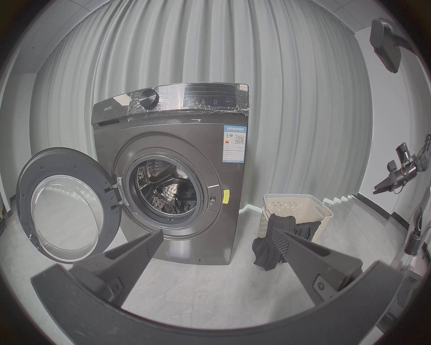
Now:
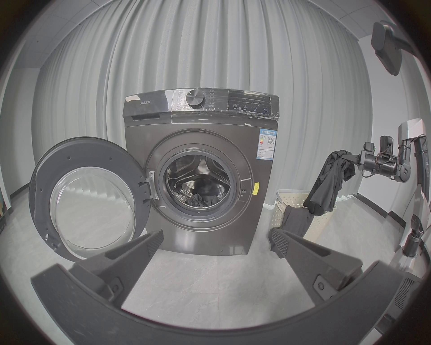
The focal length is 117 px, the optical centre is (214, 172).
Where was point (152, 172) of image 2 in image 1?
[119, 178]
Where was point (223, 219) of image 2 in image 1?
[195, 229]
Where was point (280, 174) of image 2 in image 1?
[271, 176]
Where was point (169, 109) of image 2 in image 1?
[126, 113]
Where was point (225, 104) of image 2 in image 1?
[181, 100]
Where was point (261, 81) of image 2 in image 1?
[247, 77]
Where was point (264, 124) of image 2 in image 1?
[229, 119]
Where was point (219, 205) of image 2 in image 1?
[191, 213]
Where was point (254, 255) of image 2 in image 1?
[237, 265]
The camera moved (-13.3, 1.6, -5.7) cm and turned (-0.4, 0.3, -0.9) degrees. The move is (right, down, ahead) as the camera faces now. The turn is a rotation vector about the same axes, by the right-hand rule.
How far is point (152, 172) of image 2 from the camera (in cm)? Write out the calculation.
In image 1: (119, 178)
Lens distortion: too large to triangulate
Estimated depth ≈ 45.9 cm
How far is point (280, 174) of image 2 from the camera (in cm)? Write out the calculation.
In image 1: (271, 176)
Lens distortion: too large to triangulate
Estimated depth ≈ 103.6 cm
